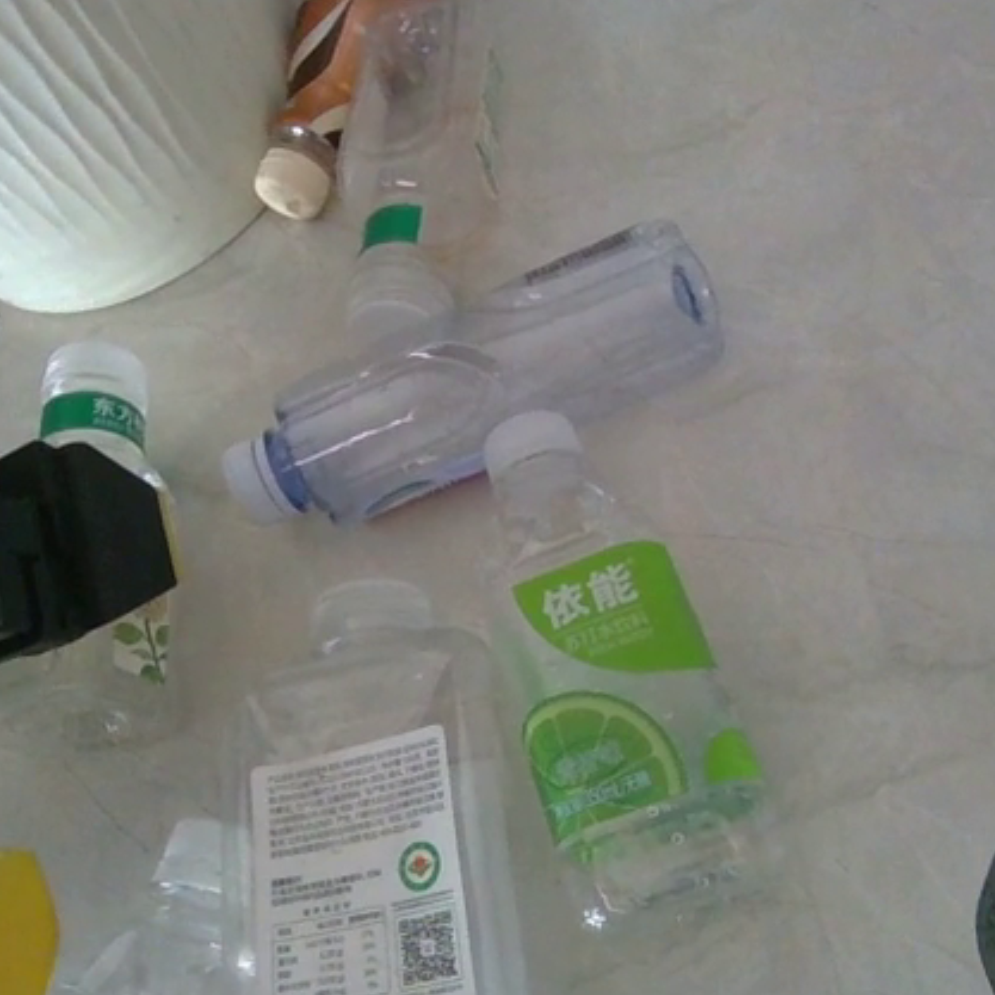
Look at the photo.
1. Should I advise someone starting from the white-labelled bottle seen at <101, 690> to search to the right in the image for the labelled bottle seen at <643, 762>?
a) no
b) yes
b
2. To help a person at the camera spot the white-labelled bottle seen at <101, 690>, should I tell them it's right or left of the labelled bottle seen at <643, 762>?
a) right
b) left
b
